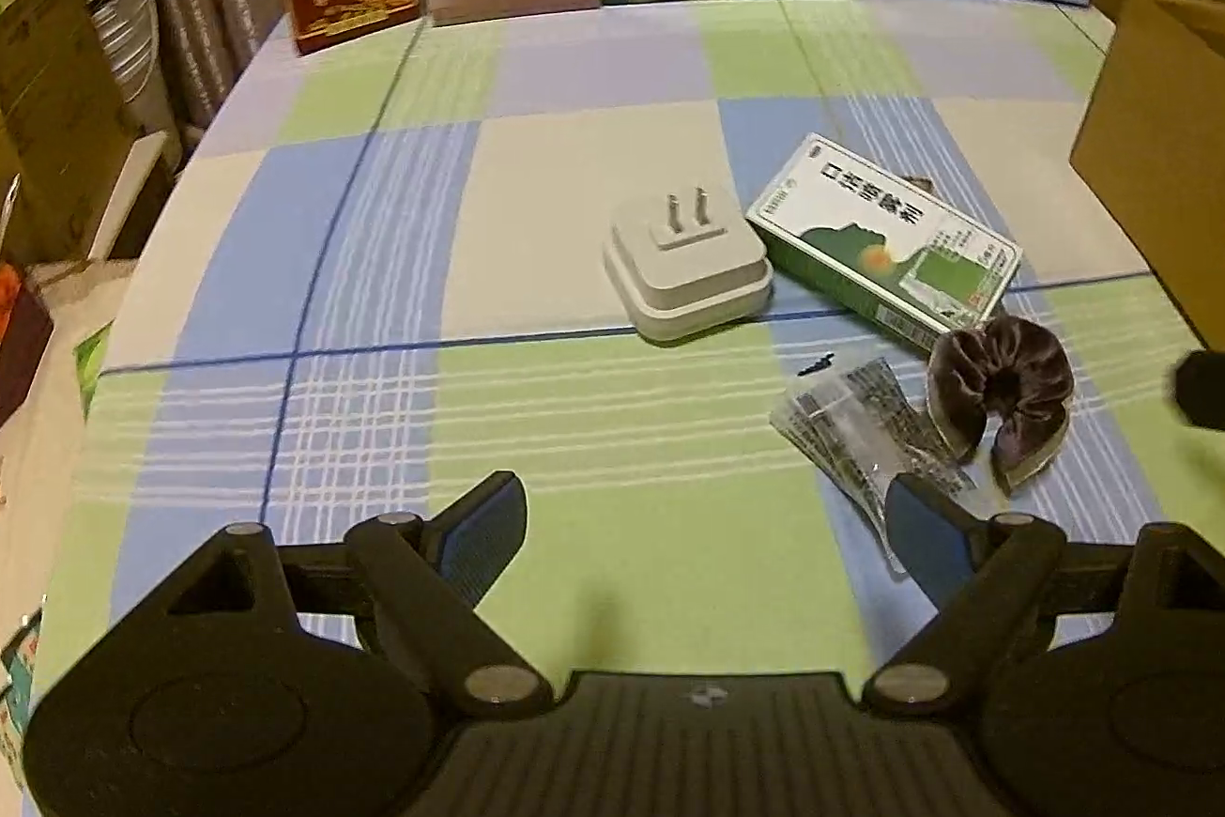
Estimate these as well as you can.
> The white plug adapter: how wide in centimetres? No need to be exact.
6 cm
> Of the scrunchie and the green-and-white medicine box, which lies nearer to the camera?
the scrunchie
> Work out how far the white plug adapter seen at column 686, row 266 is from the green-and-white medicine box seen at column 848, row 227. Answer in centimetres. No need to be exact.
7 cm
